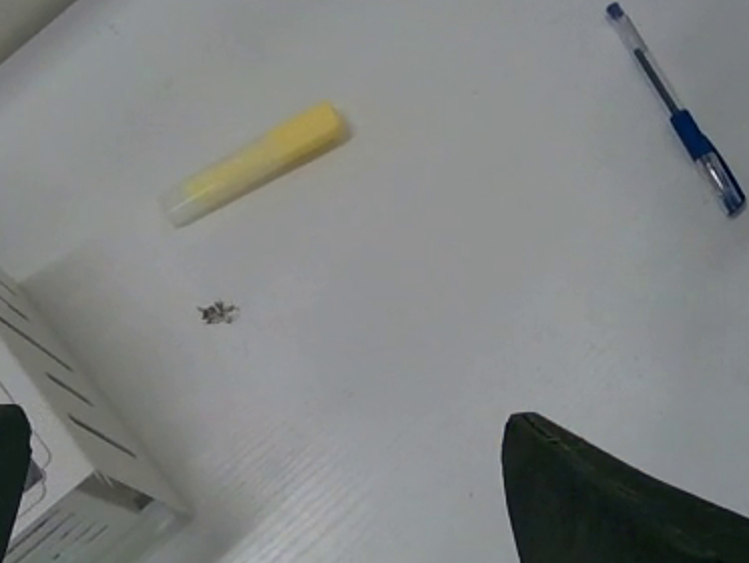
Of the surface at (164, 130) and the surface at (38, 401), the surface at (38, 401) is higher.
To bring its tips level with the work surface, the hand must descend 26 centimeters.
